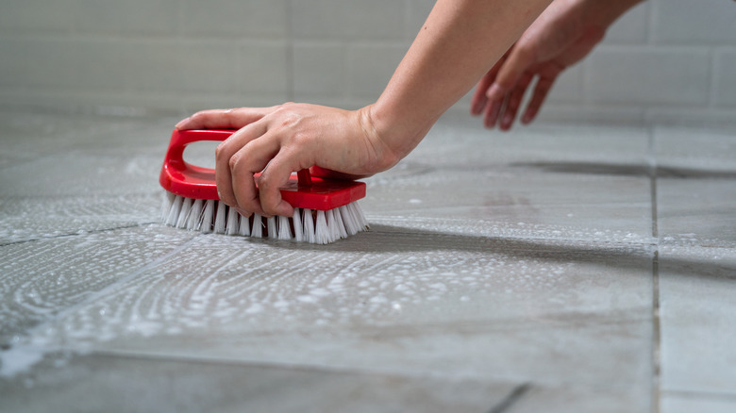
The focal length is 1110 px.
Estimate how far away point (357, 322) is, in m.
0.63
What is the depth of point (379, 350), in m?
0.60
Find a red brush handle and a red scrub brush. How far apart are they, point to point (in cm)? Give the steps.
Red brush handle: pixel (208, 186), depth ≈ 78.8 cm
Red scrub brush: pixel (217, 217), depth ≈ 80.0 cm
Offset across the image ≈ 2.3 cm
Depth offset = 80.0 - 78.8 = 1.2 cm
Straight-line distance = √(offset across the image² + depth offset²) = √(2.3² + 1.2²) = 2.6 cm
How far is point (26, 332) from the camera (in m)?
0.62
